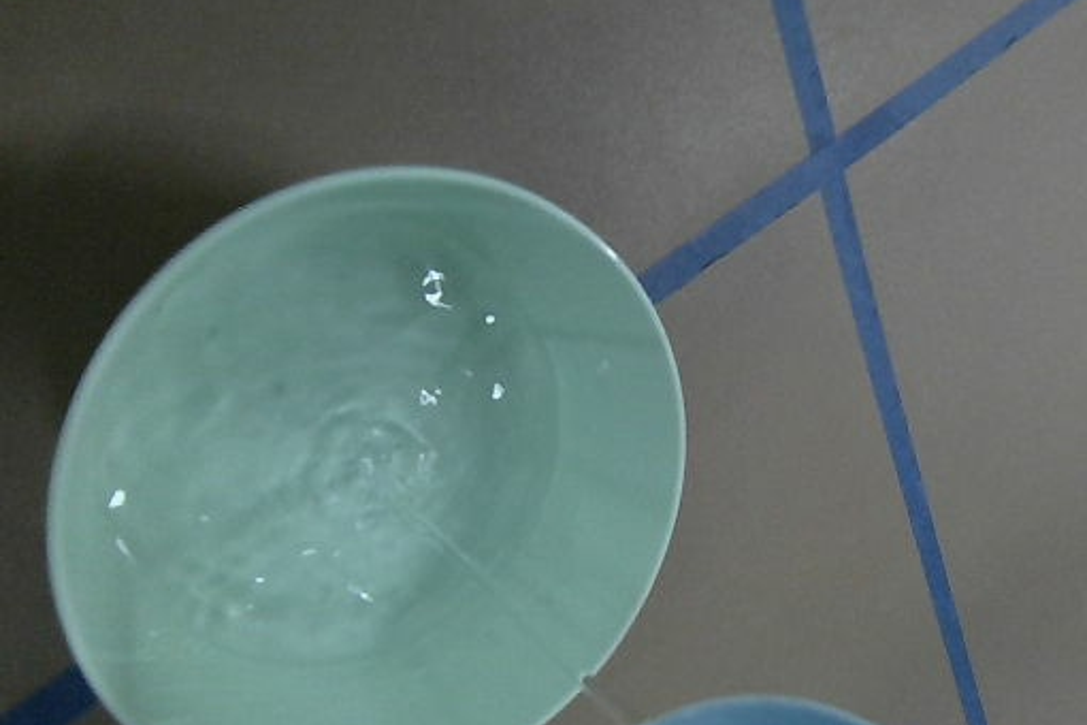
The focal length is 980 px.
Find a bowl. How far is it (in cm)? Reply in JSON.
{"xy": [367, 472], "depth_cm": 21.7}
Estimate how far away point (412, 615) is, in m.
0.23
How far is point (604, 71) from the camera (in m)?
0.23
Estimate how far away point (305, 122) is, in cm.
19.3
